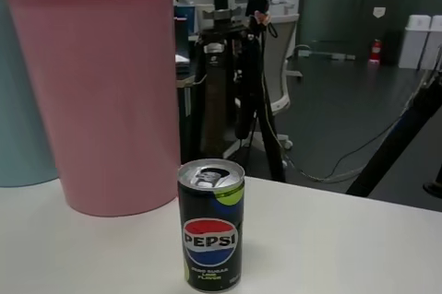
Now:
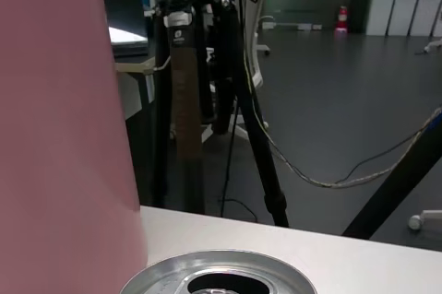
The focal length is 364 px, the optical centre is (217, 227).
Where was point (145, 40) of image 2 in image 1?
[187, 61]
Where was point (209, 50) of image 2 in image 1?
[237, 71]
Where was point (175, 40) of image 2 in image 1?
[211, 62]
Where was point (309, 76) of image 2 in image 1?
[337, 102]
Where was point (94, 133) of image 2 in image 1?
[165, 104]
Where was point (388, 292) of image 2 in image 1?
[317, 209]
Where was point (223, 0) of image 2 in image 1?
[249, 35]
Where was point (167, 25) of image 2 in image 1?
[206, 52]
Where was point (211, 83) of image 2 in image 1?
[237, 98]
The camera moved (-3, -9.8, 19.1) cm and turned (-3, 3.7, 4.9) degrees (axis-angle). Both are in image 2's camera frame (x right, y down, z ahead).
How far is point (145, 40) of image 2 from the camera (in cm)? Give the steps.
Same point in image 1: (187, 61)
Lens distortion: small
With the camera's turn undone = (187, 61) rotated by (3, -3.7, -4.9) degrees = (147, 40)
Disparity in x = 147 - 145 = 2 px, too small to triangulate
Estimated depth ≈ 158.0 cm
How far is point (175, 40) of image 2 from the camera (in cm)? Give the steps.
Same point in image 1: (211, 62)
Lens distortion: small
With the camera's turn undone = (211, 62) rotated by (3, -3.7, -4.9) degrees = (172, 40)
Disparity in x = 172 - 175 = -3 px, too small to triangulate
Estimated depth ≈ 56.8 cm
